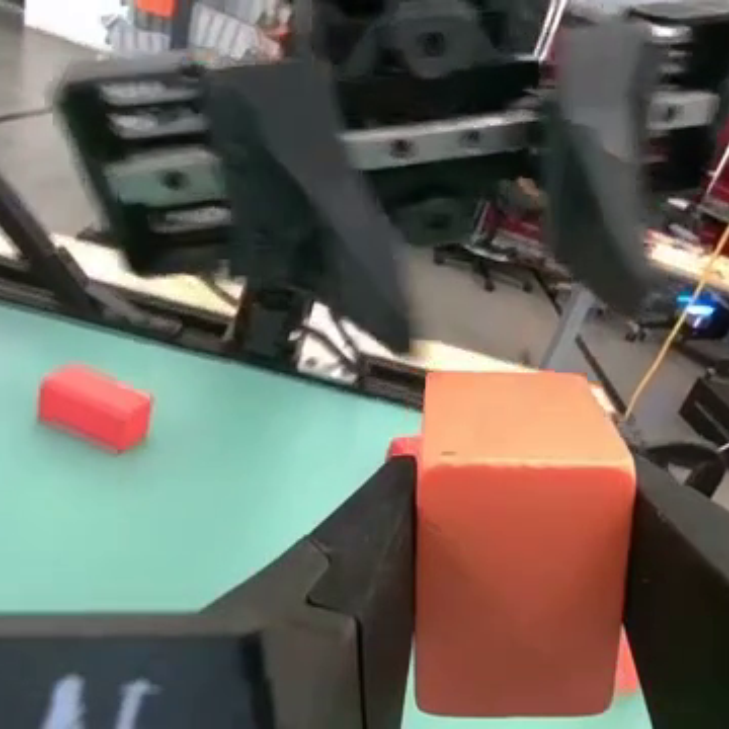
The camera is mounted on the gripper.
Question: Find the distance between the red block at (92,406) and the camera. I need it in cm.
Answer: about 39.0 centimeters

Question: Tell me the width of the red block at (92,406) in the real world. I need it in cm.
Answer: about 3.9 centimeters

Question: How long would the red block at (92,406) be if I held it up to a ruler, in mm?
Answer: about 65 millimeters

